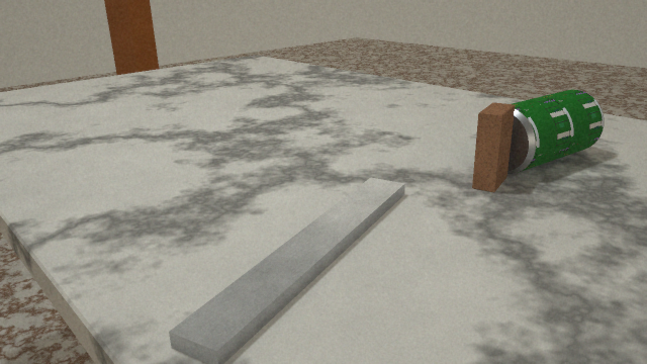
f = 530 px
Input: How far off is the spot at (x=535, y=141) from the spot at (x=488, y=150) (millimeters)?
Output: 52
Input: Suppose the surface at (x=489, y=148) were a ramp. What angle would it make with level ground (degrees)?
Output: 90
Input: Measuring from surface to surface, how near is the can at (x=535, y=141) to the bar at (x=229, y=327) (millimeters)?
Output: 109
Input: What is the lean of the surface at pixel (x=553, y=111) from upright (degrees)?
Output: 52
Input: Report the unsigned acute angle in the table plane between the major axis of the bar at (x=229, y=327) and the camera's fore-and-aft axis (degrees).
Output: 31
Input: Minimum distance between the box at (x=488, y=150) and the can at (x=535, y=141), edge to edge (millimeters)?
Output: 4
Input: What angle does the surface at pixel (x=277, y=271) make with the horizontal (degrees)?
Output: 0
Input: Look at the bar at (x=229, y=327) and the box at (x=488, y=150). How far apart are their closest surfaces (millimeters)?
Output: 64
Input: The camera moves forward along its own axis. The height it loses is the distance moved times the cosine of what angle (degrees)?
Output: 68
